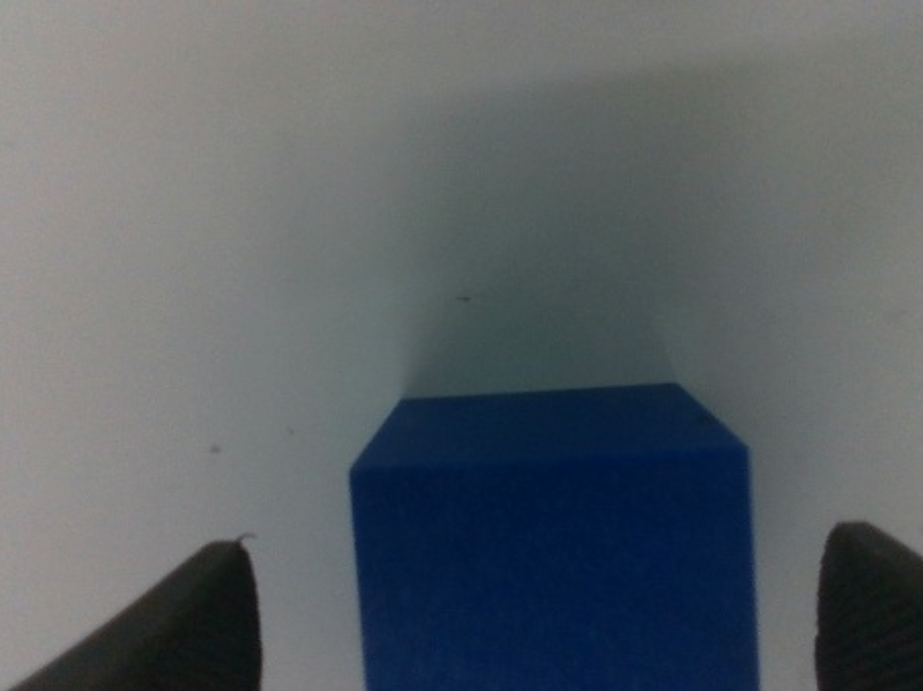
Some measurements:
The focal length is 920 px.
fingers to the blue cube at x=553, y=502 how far 14 mm
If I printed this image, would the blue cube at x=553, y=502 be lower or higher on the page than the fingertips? higher
